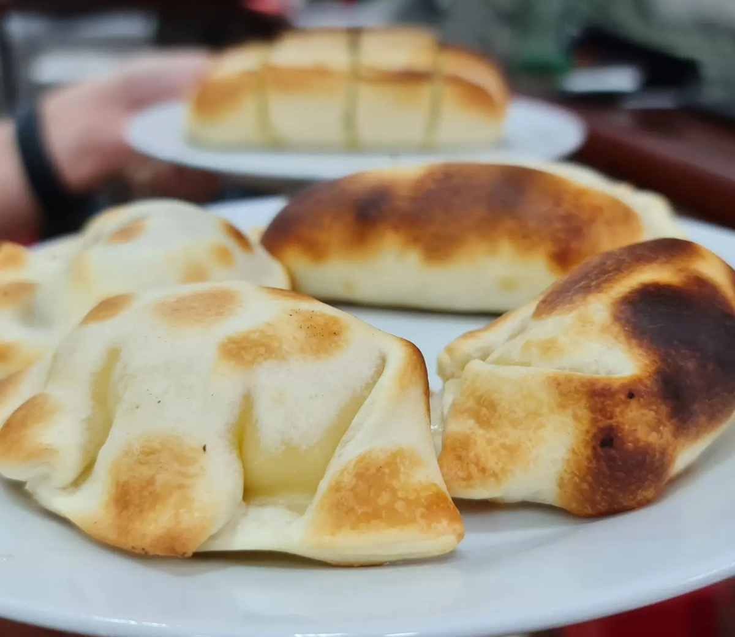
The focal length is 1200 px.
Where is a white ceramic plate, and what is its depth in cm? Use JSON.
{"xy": [517, 141], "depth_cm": 59.5}
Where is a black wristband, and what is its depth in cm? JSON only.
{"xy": [45, 177], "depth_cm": 61.1}
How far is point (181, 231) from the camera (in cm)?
41.1
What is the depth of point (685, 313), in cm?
35.5
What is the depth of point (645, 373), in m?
0.345
